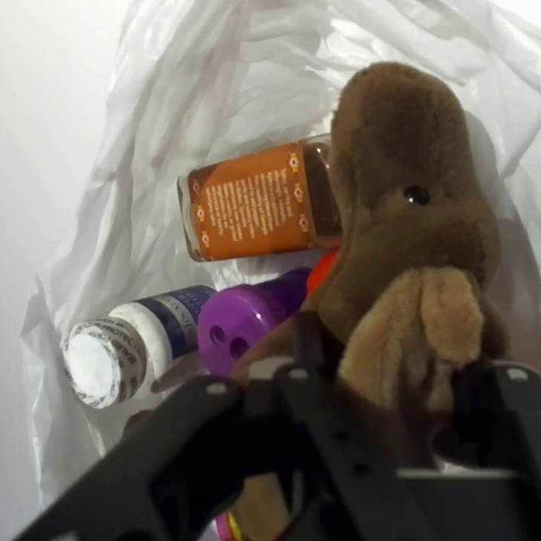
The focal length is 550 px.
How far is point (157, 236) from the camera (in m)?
0.283
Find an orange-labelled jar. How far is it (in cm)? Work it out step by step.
Position in the image: (253, 202)
Opposite edges: (250, 153), (266, 255)
Size in pixels = sqrt((266 - 250)^2 + (255 - 153)^2) = 103 px
Actual size ≈ 4.2 cm
Distance = focal length * actual size / size in pixels = 550 * 4.2 / 103 = 22.4 cm
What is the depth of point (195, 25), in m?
0.211
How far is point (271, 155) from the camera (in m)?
0.220
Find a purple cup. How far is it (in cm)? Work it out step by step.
Position in the image: (242, 316)
Opposite edges: (199, 353), (290, 271)
Size in pixels = sqrt((290 - 199)^2 + (353 - 271)^2) = 122 px
Actual size ≈ 5.3 cm
Distance = focal length * actual size / size in pixels = 550 * 5.3 / 122 = 23.9 cm
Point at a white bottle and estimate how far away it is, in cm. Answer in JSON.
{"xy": [136, 346], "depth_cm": 24.1}
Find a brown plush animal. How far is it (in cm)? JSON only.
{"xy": [403, 172], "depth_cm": 15.7}
